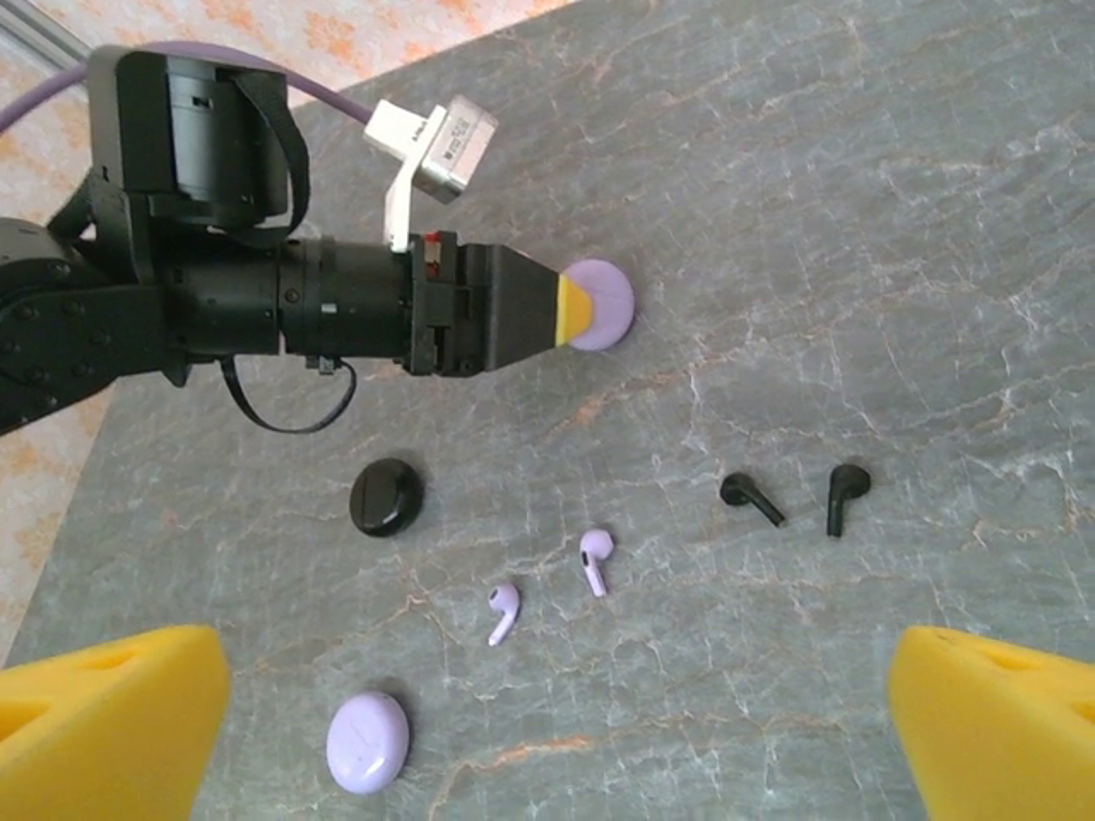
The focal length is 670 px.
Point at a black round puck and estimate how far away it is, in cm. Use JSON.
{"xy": [385, 496], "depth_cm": 40.1}
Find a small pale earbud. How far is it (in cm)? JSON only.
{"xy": [594, 546], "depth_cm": 33.2}
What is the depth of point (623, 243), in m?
0.407
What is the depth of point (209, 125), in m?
0.255
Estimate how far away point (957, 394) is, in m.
0.285
